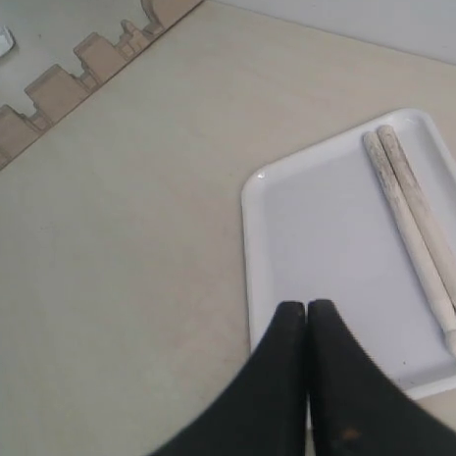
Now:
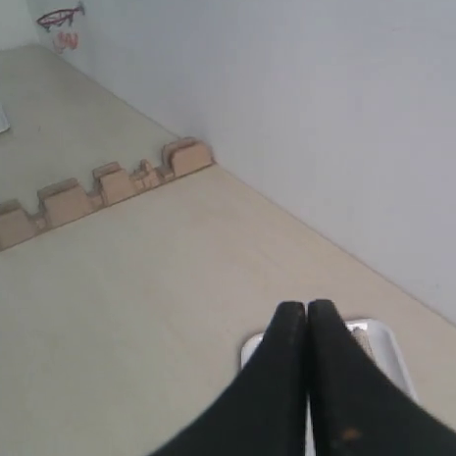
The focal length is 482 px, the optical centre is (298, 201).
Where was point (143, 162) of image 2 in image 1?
[124, 22]
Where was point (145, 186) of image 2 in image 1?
[135, 51]
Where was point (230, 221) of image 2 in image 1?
[226, 55]
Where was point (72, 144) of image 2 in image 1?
[68, 37]
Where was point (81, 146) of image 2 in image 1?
[77, 35]
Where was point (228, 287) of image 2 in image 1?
[227, 128]
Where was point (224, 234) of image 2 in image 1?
[219, 72]
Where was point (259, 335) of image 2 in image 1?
[262, 170]
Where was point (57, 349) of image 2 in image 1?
[64, 240]
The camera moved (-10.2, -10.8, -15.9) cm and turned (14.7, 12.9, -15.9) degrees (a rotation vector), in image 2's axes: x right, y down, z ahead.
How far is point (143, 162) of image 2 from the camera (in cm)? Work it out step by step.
Match in image 1: (124, 22)
Lens distortion: small
Corrected for the turn = (124, 22) rotated by (-14.7, -12.9, 15.9) degrees = (51, 86)
Parallax in x = 51 - 143 = -92 px
Pixels from centre = 51 - 298 = -247 px
Depth = (focal length · move right - pixels from centre · move ahead) / parallax = (482 · (-10.2) - (-247) · (-15.9)) / (-92) = (-4916.4 - 3927.3) / (-92) = -8843.7 / (-92) = 96.1 cm
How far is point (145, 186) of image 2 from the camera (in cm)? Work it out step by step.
Match in image 1: (135, 51)
Lens distortion: small
Corrected for the turn = (135, 51) rotated by (-14.7, -12.9, 15.9) degrees = (51, 115)
Parallax in x = 51 - 145 = -94 px
Pixels from centre = 51 - 298 = -247 px
Depth = (focal length · move right - pixels from centre · move ahead) / parallax = (482 · (-10.2) - (-247) · (-15.9)) / (-94) = (-4916.4 - 3927.3) / (-94) = -8843.7 / (-94) = 94.1 cm
